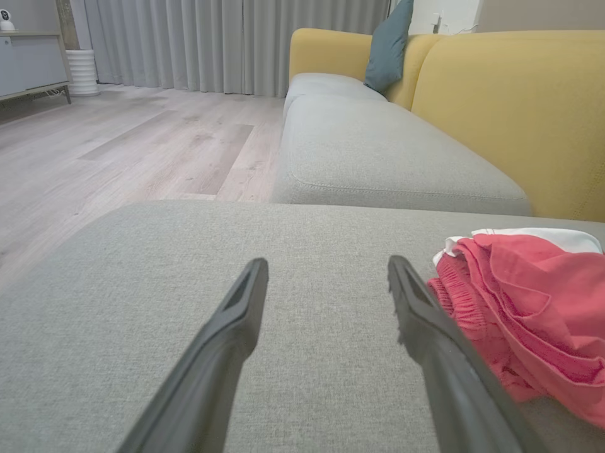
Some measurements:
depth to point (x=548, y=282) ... 181 millimeters
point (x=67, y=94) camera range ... 2560 millimeters
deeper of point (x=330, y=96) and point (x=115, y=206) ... point (x=330, y=96)
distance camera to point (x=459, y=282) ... 208 millimeters
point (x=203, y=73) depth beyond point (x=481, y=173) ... 2808 millimeters
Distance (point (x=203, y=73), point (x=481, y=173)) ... 3527 millimeters
